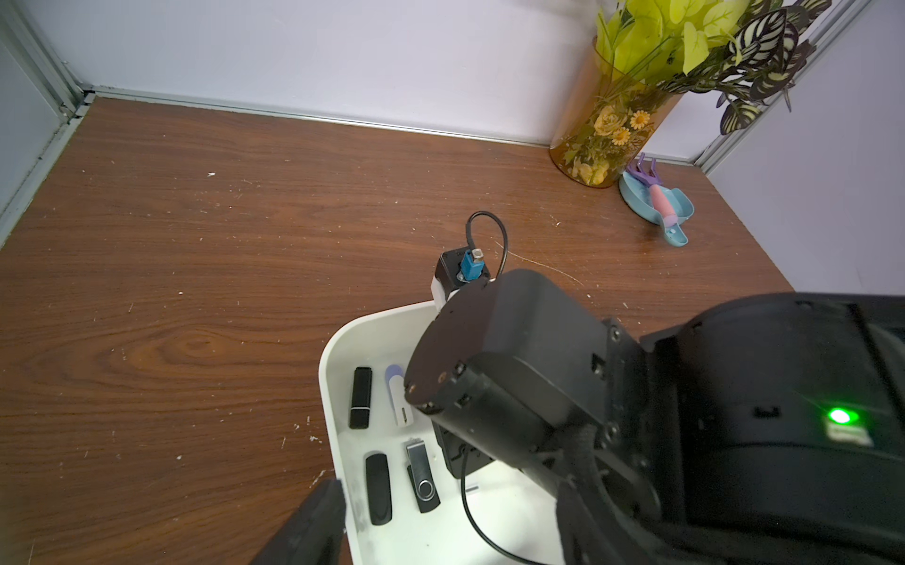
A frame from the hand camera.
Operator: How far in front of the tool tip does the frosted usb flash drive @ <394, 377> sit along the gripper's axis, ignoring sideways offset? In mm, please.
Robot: 190
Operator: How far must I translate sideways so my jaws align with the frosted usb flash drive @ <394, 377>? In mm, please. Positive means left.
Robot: +59
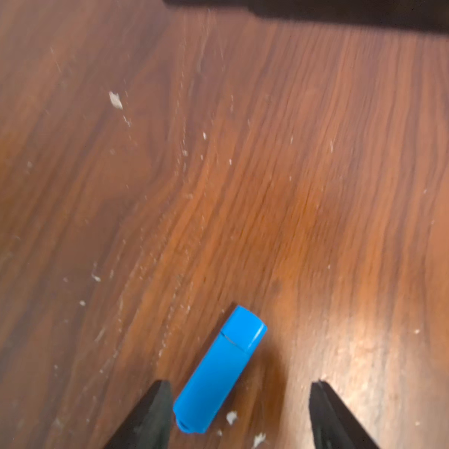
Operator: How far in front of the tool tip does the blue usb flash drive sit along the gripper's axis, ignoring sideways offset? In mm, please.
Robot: 8
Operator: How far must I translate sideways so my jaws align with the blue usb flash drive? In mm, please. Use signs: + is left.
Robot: +12
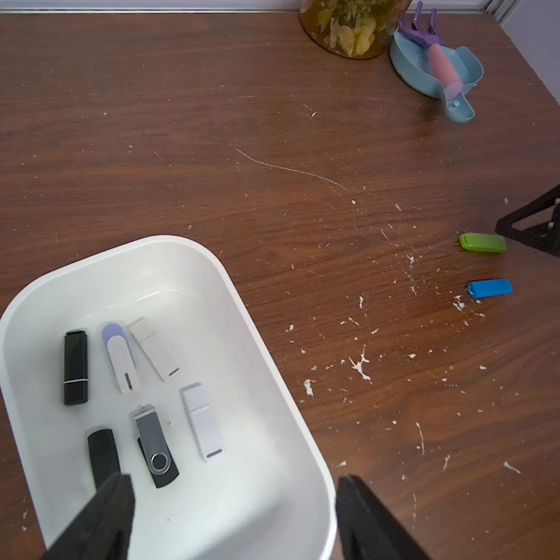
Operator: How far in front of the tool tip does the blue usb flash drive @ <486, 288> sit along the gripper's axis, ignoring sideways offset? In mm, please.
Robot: 266
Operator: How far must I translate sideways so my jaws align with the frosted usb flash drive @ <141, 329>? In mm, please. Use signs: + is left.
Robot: +85
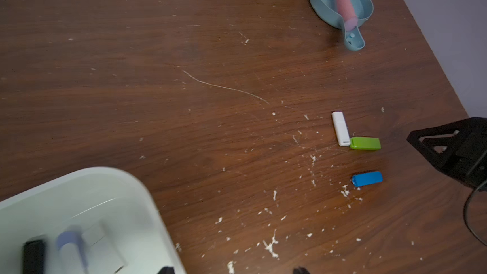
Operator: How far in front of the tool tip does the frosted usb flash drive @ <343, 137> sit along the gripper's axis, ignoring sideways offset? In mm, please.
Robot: 238
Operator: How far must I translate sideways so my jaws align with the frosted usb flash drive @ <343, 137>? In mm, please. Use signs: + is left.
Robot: -183
